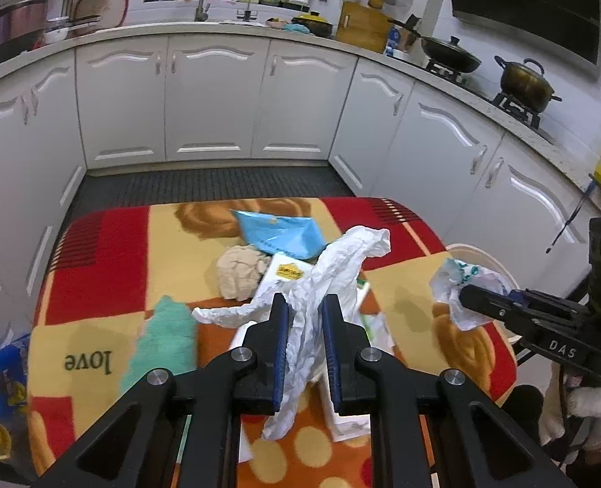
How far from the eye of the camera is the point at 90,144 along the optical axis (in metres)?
1.000

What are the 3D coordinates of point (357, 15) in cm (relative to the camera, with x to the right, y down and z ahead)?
(32.4, -131.9, 115.5)

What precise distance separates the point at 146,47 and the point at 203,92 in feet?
1.199

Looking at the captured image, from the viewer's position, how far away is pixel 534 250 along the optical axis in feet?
1.811

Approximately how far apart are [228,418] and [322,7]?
2014mm

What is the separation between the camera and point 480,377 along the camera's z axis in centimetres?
25.4

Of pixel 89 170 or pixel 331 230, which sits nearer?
pixel 331 230

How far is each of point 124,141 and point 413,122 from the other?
131.7 cm

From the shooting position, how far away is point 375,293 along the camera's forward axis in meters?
0.323

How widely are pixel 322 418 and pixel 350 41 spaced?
5.642ft

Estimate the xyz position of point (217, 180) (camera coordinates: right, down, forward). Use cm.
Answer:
(-41.7, -31.8, 131.0)

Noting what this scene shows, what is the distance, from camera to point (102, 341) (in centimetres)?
20.4

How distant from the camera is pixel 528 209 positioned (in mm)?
562

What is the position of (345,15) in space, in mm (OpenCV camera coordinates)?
(253, -1303, 1151)

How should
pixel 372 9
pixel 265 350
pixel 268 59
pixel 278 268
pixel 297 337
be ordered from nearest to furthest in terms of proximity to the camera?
pixel 265 350 → pixel 297 337 → pixel 278 268 → pixel 268 59 → pixel 372 9

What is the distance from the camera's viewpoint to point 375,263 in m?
0.362

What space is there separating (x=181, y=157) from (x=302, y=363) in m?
1.392

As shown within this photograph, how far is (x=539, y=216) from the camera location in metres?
0.530

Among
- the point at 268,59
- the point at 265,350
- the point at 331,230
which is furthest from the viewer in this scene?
the point at 268,59

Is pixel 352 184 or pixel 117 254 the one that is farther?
pixel 352 184

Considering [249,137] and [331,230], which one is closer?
[331,230]

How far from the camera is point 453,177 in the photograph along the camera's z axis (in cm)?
80.6
